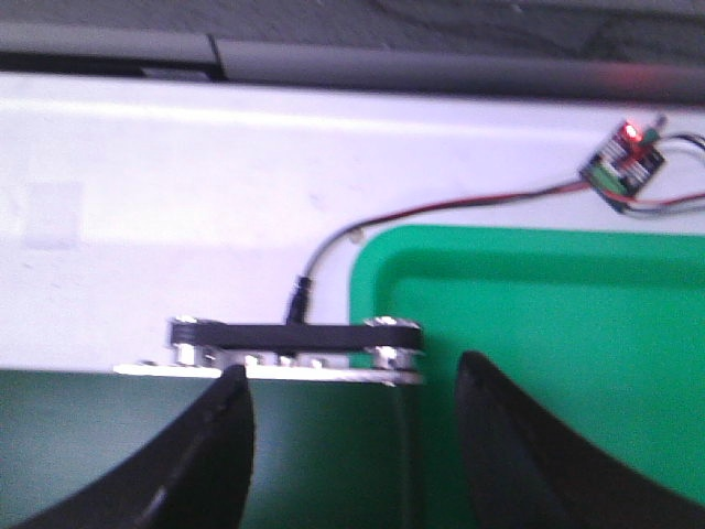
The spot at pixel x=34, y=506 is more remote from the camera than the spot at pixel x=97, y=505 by 14.1 cm.
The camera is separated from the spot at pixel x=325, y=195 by 32.0 cm.
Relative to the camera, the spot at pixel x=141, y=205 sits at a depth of 31.2 cm.
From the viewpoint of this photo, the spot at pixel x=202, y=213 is 31.2 cm away.
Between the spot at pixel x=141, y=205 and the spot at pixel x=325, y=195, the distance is 10.5 cm.
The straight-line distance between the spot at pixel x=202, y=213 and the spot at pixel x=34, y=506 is 16.2 cm.
